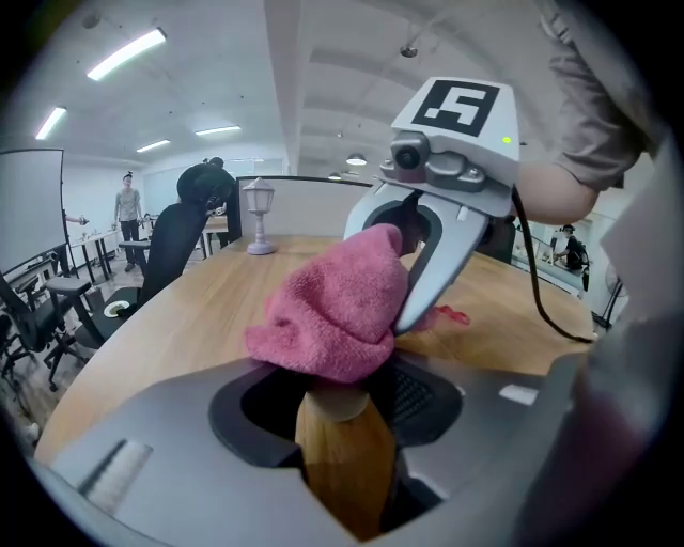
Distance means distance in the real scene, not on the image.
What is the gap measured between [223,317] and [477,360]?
0.959 ft

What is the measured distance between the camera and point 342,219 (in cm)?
71.4

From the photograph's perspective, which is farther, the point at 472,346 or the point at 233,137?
the point at 233,137

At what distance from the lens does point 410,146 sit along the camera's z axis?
107mm

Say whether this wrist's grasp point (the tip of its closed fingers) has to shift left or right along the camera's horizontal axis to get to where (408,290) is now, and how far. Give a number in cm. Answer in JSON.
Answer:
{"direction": "right", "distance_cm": 4.4}

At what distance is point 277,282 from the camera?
0.863 feet

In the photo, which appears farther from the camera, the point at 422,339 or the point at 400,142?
the point at 422,339

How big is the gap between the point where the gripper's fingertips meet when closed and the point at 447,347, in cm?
12.3

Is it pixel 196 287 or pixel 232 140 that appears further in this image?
pixel 232 140

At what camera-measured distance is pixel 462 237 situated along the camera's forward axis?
0.342 feet

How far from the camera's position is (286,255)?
0.401m

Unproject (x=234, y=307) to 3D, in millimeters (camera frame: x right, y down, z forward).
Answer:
(-136, 48, 188)

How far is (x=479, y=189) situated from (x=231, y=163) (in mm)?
6009

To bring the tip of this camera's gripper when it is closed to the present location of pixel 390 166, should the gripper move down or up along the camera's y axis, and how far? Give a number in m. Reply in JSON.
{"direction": "up", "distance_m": 0.149}

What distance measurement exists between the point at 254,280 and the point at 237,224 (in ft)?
1.693

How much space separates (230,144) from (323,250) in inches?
227.58

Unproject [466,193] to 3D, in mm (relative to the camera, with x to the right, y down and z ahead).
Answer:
(106, -64, 105)

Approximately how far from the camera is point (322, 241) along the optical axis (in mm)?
596

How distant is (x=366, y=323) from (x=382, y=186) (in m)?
0.123

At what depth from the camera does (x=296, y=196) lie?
0.634 metres

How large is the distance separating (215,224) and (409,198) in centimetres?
150.6

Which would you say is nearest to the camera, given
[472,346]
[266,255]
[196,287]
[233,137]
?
[472,346]

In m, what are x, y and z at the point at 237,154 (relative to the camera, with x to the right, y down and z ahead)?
(-3.022, -3.523, 3.754)

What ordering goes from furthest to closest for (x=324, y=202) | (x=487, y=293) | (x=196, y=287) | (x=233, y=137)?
(x=233, y=137), (x=324, y=202), (x=487, y=293), (x=196, y=287)

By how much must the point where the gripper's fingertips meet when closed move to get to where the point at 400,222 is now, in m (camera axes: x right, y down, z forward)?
(0.051, -0.099, 0.033)

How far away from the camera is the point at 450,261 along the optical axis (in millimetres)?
105

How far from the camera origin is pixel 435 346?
0.494 ft
